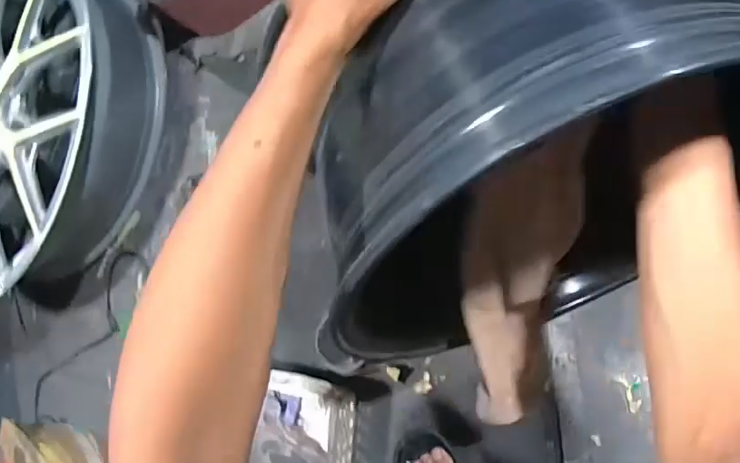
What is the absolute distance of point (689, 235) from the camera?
0.291 meters

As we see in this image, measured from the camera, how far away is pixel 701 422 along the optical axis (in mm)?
264

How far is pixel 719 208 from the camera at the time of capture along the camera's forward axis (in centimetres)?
28.9

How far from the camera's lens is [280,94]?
0.280m

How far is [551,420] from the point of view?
0.654 m

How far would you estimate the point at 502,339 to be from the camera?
51.7 centimetres
